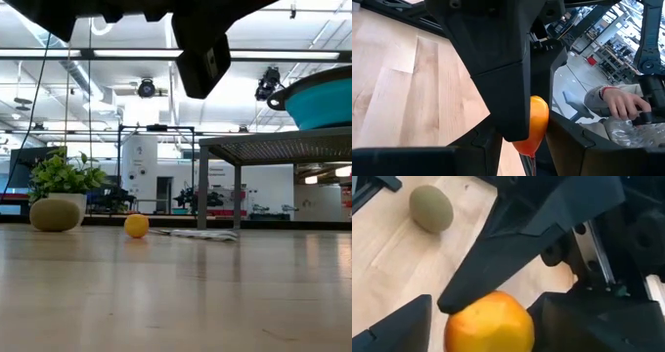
**Guess how far the spot at pixel <393, 346> is from the lens. Don't use digits.**
six centimetres

**Is the spot at pixel <629, 277> more remote from the camera than the small round orange fruit near <488, 336>?**
yes

**Estimate the true distance between the small round orange fruit near <488, 336> and the spot at pixel <368, 209>. Don't use digits.**
thirty-three centimetres

**How far is the spot at pixel <582, 298> from me, looking through this camera? Don't use digits.**
fourteen centimetres

**farther from camera: the spot at pixel <416, 192> or the spot at pixel <472, 318>?**
the spot at pixel <416, 192>

**Distance of the spot at pixel <368, 209> from the lens? Don't use digits.**
thirty-five centimetres

